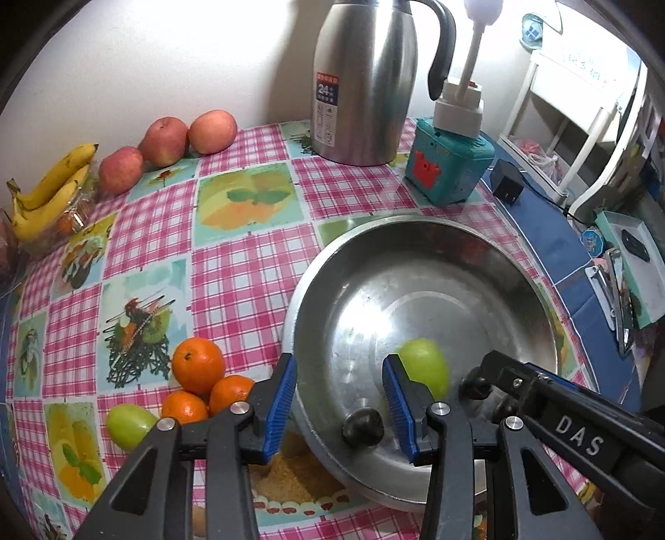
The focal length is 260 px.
1. I want to know how far the spot at pixel <360, 278> is from the camera. Answer in cm.
21.2 centimetres
2. Which of the spot at pixel <426, 420> or the spot at pixel <401, 316> is the shorter distance from the camera?
The spot at pixel <426, 420>
3. Estimate the distance from the camera to the spot at pixel <357, 283>. Answer in cm.
21.1 centimetres
4. Where along the depth axis is the spot at pixel <373, 400>, counting from the camera in cm?
17.2 centimetres
5. How far from the camera would you say the spot at pixel <508, 231> is in cm?
27.3 centimetres
6. Does the gap between the lens and the spot at pixel <247, 285> exceed 41 centimetres?
No
